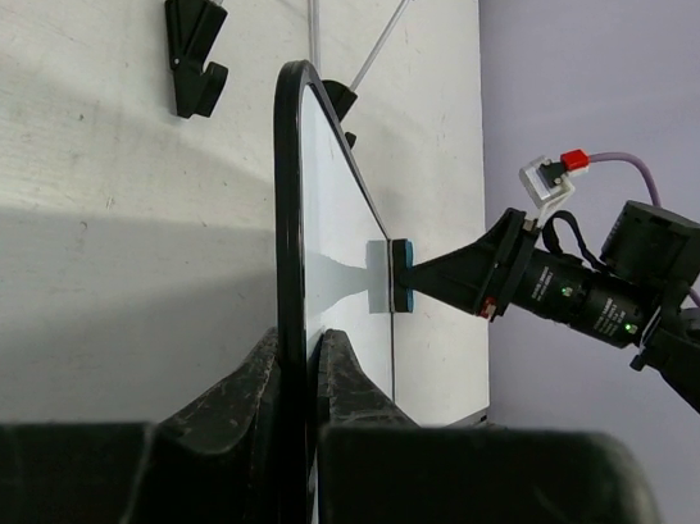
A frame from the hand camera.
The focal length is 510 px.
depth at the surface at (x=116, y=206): 26.9 centimeters.
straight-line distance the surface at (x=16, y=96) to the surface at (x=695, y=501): 86.8 centimeters.
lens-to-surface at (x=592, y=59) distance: 80.3 centimeters.
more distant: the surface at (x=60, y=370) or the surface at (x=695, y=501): The surface at (x=695, y=501).
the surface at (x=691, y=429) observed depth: 69.4 centimeters.
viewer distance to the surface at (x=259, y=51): 37.8 centimeters.
